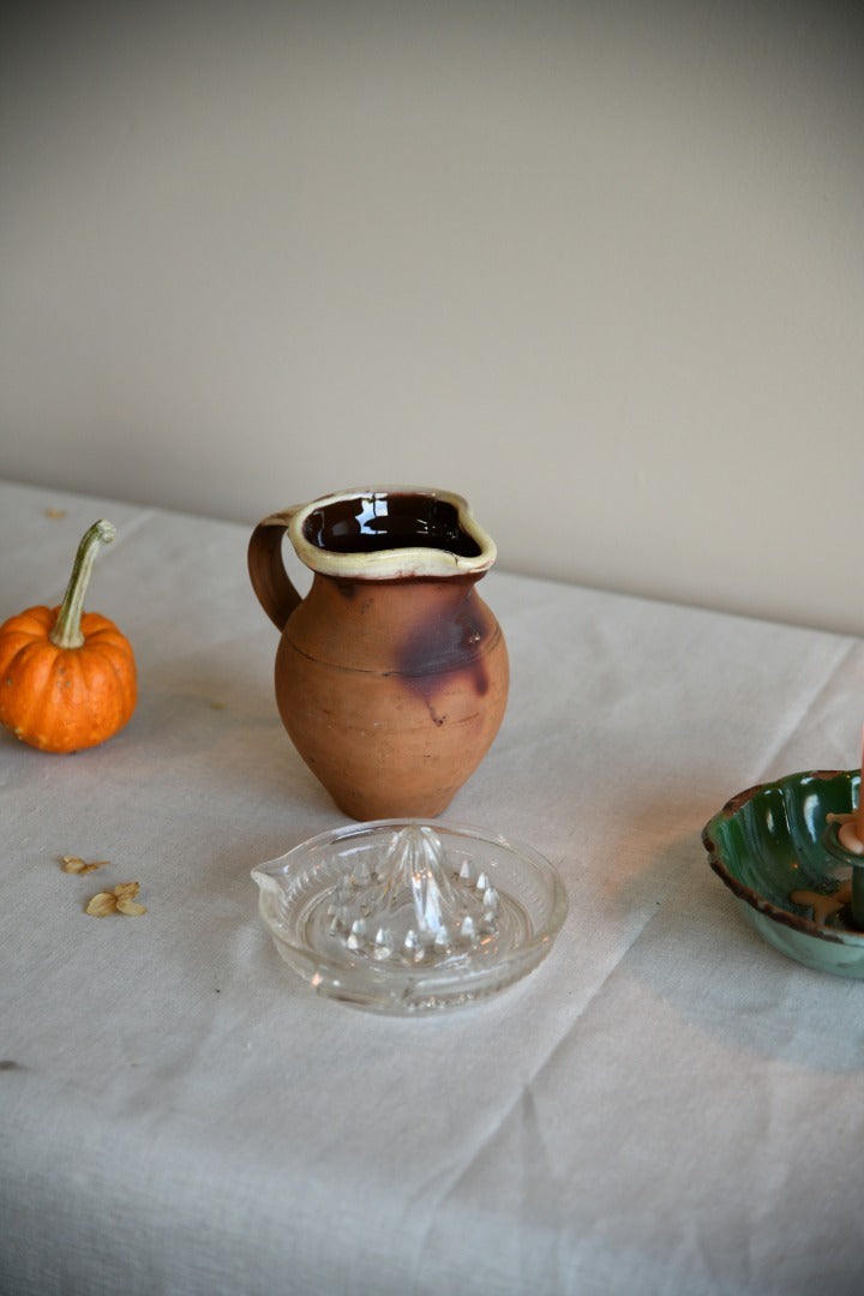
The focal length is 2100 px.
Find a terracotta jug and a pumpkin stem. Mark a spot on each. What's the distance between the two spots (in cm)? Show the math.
Terracotta jug: at (384, 645), depth ≈ 97.5 cm
Pumpkin stem: at (79, 587), depth ≈ 108.3 cm
Gap in the image plane ≈ 16.2 cm
Depth gap = 108.3 - 97.5 = 10.8 cm
Straight-line distance = √(gap in the image plane² + depth gap²) = √(16.2² + 10.8²) = 19.5 cm
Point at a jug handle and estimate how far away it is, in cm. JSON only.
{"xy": [273, 568], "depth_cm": 105.3}
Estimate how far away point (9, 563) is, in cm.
131.8
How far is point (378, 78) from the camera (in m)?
1.287
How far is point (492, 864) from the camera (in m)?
0.989
